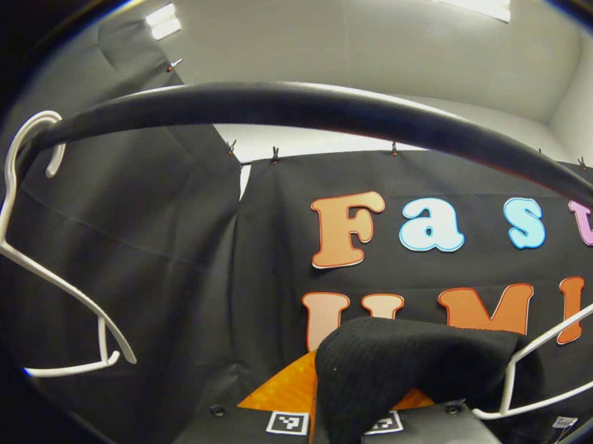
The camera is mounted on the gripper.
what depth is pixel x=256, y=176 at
Around 109.2cm
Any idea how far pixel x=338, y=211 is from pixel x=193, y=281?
Around 58.0cm
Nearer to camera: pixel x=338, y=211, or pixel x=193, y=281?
Pixel x=193, y=281
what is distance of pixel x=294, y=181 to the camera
Around 101.8cm
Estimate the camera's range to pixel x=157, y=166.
Around 61.5cm
